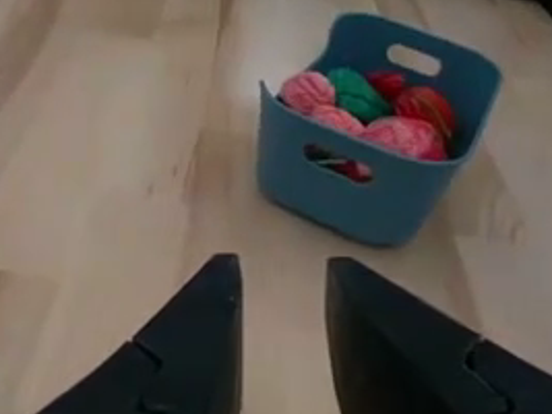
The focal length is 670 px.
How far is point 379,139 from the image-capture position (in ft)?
1.071

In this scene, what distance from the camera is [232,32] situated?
1.661 ft

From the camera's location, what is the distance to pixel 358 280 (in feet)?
0.318

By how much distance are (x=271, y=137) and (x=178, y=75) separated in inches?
5.33

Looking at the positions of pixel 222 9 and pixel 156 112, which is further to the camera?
pixel 222 9

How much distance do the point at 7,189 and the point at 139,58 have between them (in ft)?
0.534

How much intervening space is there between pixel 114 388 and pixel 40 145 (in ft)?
0.998

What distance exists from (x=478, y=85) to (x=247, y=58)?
0.533 feet

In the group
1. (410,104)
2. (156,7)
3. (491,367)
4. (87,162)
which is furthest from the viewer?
(156,7)

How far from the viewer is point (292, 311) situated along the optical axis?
29.2 cm

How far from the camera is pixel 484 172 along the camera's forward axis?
0.421 metres

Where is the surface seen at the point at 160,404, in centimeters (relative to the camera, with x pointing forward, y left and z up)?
(6.1, 1.1, -1.8)

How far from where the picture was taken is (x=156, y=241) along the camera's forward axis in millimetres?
308

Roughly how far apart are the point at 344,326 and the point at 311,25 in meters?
0.483

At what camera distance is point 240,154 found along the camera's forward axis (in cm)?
37.9

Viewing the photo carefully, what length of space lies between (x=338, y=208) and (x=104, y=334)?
5.12 inches

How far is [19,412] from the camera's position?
0.226m

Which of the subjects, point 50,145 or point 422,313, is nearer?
point 422,313

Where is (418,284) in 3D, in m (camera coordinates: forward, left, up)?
(0.325, -0.067, -0.036)

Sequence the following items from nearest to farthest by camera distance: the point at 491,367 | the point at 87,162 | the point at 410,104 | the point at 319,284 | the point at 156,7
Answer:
the point at 491,367 < the point at 319,284 < the point at 87,162 < the point at 410,104 < the point at 156,7

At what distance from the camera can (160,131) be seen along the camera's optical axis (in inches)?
14.91

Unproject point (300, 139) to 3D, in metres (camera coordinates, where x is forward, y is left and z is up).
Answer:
(0.315, -0.011, 0.032)

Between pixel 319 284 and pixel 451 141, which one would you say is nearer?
pixel 319 284
